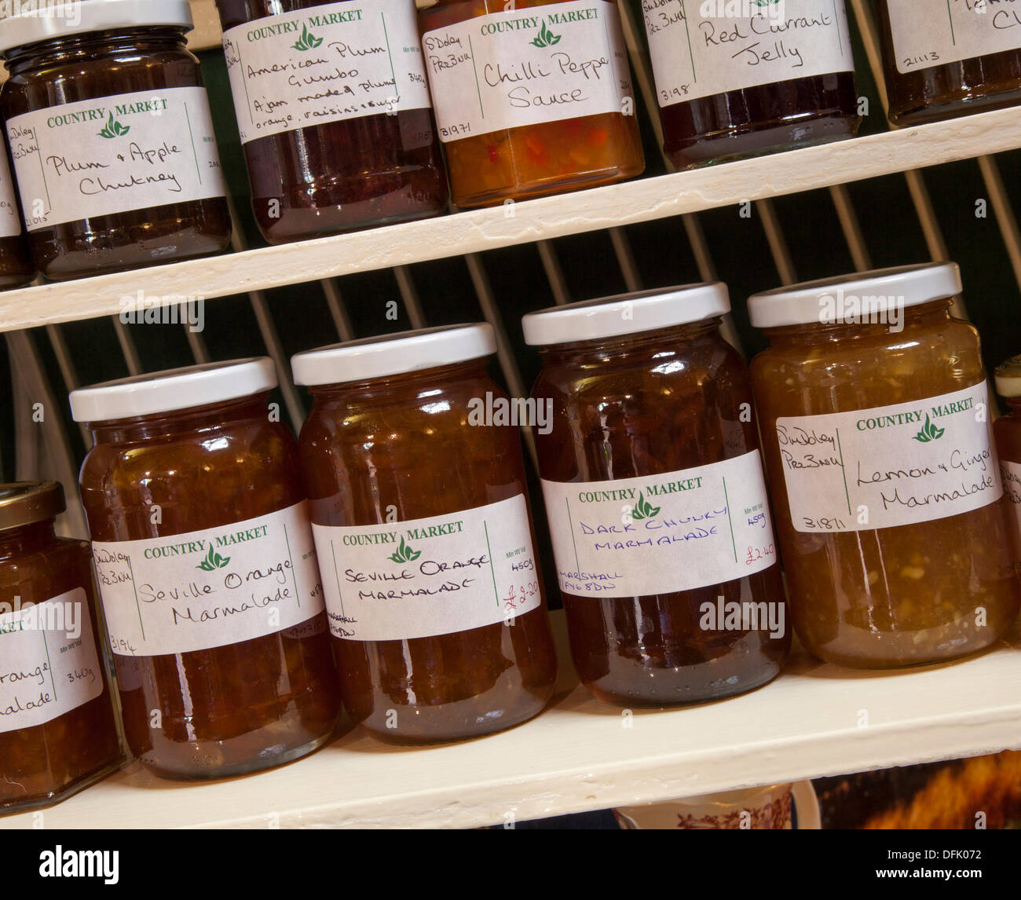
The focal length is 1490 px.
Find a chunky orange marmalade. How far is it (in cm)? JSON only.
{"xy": [206, 570], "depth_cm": 44.5}
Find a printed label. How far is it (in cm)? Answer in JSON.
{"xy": [208, 585], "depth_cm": 44.6}
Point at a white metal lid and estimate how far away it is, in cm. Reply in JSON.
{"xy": [854, 295], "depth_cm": 43.6}
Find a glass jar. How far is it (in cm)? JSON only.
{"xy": [657, 498], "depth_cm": 43.9}
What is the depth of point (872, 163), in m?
0.422
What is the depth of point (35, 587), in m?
0.459
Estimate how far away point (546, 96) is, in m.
0.441
